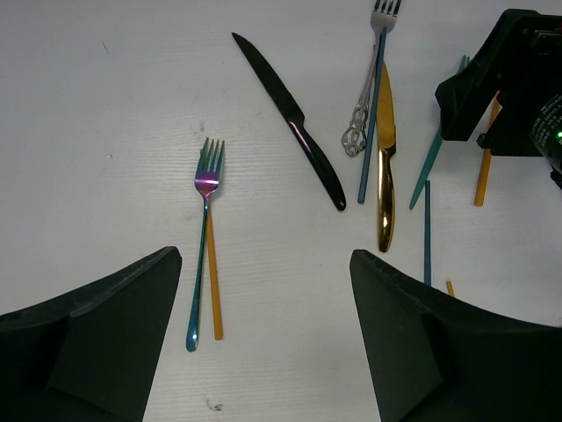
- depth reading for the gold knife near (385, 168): 35.0 cm
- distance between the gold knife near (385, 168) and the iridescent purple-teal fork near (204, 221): 19.1 cm
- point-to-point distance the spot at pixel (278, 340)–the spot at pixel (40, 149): 30.6 cm
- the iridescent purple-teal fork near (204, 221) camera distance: 33.7 cm
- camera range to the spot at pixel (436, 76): 36.1 cm
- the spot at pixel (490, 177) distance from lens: 35.4 cm
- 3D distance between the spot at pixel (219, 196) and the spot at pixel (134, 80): 14.9 cm
